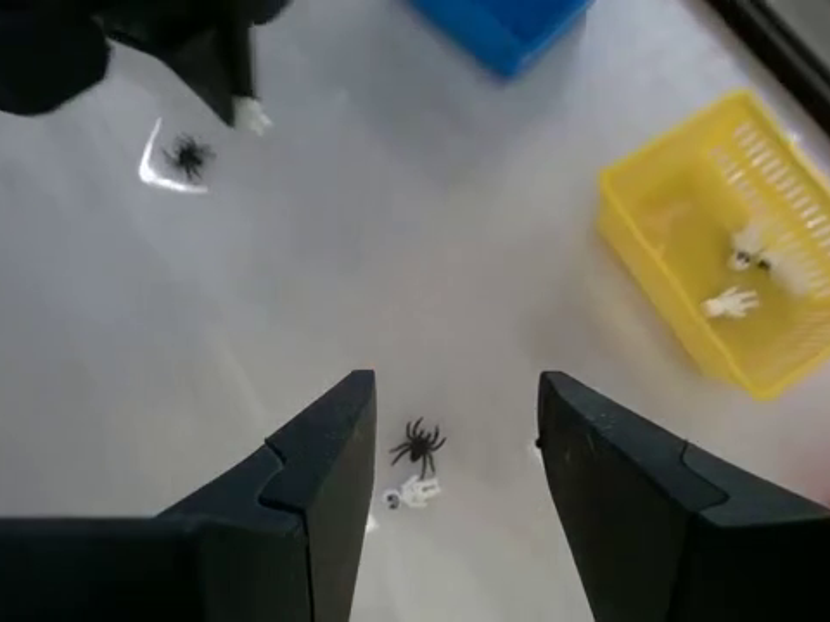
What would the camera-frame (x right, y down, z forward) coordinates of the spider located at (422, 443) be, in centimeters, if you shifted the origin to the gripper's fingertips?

(-0.7, 6.3, 23.3)

